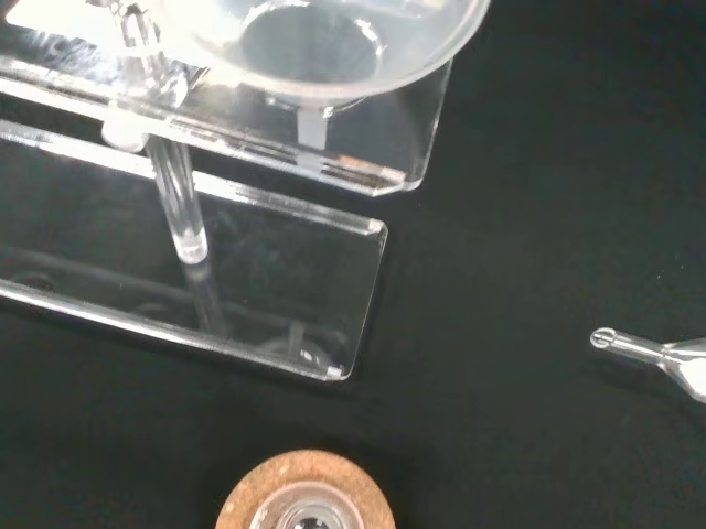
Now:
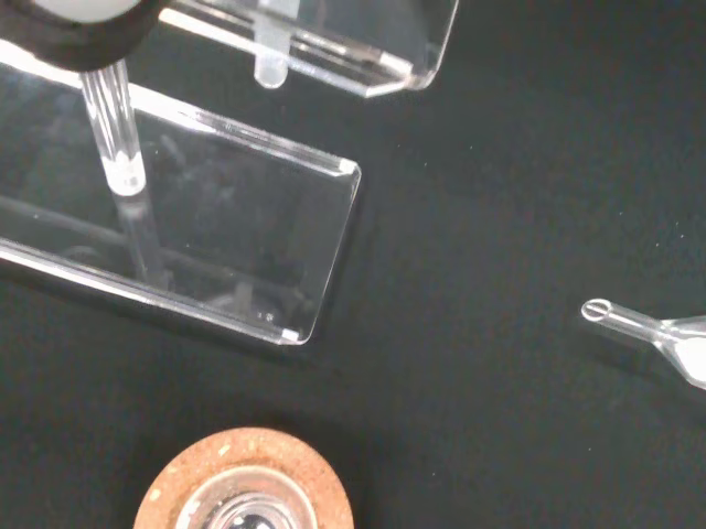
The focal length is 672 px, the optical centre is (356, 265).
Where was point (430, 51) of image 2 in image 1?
[418, 162]
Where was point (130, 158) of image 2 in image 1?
[196, 233]
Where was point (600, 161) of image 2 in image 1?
[601, 203]
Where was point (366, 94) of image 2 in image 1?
[373, 194]
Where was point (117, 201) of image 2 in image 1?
[185, 267]
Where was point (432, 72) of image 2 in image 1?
[420, 177]
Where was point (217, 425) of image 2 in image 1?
[277, 449]
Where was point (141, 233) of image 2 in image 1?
[205, 292]
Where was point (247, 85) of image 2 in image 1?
hidden
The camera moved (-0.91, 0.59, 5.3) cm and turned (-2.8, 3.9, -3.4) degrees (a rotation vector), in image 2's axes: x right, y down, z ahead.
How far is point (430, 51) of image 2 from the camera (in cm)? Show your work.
Match in image 1: (418, 162)
Lens distortion: small
Without the rotation = (418, 162) rotated by (2.8, -3.9, 3.4) degrees = (379, 131)
Shift in y = 131 − 51 = 80 px
Pixels from centre = 131 − 265 = -134 px
Depth = (focal length × move down − pixels from centre × move ahead) ÷ shift = (672 × 0.59 − (-134) × 5.3) ÷ 80 = (396.48 − (-710.2)) ÷ 80 = 1106.68 ÷ 80 = 13.8 cm
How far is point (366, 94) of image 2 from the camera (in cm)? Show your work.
Match in image 1: (373, 194)
Lens distortion: small
Without the rotation = (373, 194) rotated by (2.8, -3.9, 3.4) degrees = (332, 160)
Shift in y = 160 − 94 = 66 px
Pixels from centre = 160 − 265 = -105 px
Depth = (focal length × move down − pixels from centre × move ahead) ÷ shift = (672 × 0.59 − (-105) × 5.3) ÷ 66 = (396.48 − (-556.5)) ÷ 66 = 952.98 ÷ 66 = 14.4 cm
